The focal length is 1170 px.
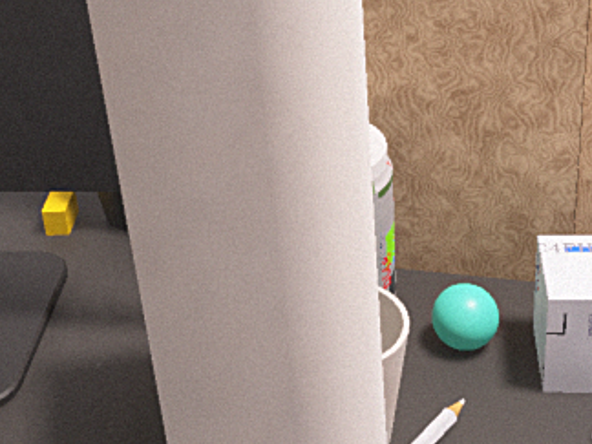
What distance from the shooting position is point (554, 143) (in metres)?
0.775

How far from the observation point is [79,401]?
763mm

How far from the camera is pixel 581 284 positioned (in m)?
0.715

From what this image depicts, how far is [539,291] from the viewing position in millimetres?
753

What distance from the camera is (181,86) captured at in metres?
0.315

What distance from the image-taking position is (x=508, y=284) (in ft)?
2.754

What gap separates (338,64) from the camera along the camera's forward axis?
1.082ft

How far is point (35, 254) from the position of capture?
88.5 centimetres
